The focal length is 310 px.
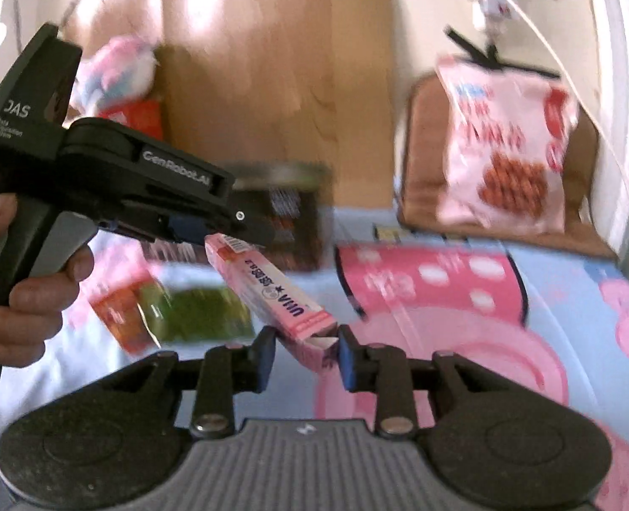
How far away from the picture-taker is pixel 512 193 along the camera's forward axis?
1.132 ft

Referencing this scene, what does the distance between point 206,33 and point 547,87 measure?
540mm

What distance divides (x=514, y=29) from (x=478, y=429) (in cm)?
56.3

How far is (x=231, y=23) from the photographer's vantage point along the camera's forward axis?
1.313 ft

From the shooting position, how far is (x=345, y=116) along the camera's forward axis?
0.449 m

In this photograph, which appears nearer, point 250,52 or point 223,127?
point 250,52

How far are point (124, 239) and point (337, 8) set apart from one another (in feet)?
1.480

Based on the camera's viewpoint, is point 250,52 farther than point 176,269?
Yes

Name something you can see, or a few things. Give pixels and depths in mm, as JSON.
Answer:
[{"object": "brown cushion", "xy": [422, 156], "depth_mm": 447}, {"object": "pink snack bag", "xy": [506, 152], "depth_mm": 328}, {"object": "long pink box", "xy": [270, 291], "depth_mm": 143}, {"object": "cartoon-print bed sheet", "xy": [565, 274], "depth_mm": 260}]

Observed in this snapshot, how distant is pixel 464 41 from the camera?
360 mm

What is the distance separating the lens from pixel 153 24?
16.32 inches

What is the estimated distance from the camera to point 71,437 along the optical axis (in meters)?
0.040

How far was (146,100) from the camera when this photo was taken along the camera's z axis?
1.427 ft

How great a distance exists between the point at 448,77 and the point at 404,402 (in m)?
0.413

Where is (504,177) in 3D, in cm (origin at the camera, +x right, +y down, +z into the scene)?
(24.4, -9.9, 34.0)

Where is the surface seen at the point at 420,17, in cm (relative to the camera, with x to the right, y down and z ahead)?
(16.5, -36.5, 35.9)

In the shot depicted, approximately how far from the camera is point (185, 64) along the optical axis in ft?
1.468

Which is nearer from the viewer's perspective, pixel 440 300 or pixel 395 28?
pixel 440 300
